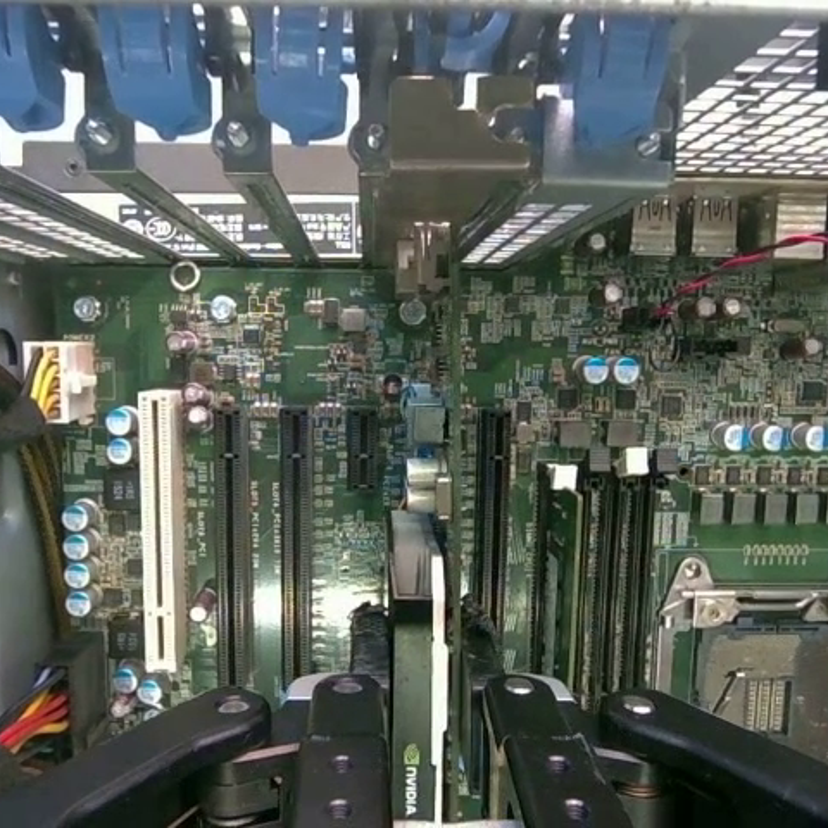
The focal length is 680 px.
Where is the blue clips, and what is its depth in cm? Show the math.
Pixel: (299, 69)
Opposite edges: (253, 78), (339, 72)
Size in the image = sqrt((339 - 253)^2 + (78 - 72)^2) = 86 px
True size ≈ 1.1 cm
Depth = focal length * true size / size in the image = 680 * 1.1 / 86 = 8.7 cm
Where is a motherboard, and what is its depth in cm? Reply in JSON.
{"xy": [696, 371], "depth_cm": 21.4}
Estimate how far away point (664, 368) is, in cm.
21.4
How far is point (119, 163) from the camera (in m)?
0.101
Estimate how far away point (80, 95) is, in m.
0.096
